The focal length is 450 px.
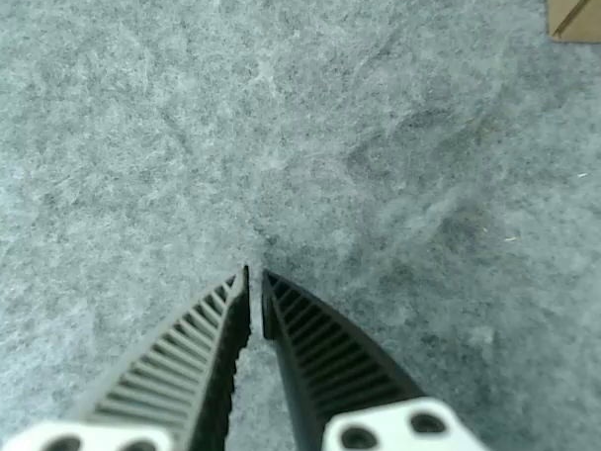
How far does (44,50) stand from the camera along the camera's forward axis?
17.5 cm

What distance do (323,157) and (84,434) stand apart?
0.371ft

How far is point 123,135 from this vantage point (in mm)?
167

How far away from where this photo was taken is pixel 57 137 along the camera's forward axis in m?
0.168

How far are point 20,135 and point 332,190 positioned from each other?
4.72 inches

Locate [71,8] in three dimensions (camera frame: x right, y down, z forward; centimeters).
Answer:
(-9.1, -8.6, 17.8)

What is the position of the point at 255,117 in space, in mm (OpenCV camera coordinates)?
(-17, -40, 164)

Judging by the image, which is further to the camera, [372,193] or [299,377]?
[372,193]

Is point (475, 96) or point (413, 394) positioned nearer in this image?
point (413, 394)

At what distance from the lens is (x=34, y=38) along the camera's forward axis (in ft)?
0.579

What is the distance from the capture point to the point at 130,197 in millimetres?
163

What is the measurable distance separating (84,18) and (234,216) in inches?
3.97

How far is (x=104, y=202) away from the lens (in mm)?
163

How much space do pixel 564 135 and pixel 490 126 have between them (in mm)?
25

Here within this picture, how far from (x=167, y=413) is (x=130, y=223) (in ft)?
0.306

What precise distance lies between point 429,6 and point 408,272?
99mm

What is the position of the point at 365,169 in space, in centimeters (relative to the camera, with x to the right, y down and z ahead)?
(2.3, -2.0, 15.8)

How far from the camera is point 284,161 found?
16.1 cm

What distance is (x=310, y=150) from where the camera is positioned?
161 millimetres

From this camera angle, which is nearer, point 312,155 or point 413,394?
point 413,394

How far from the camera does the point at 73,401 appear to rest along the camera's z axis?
151 mm
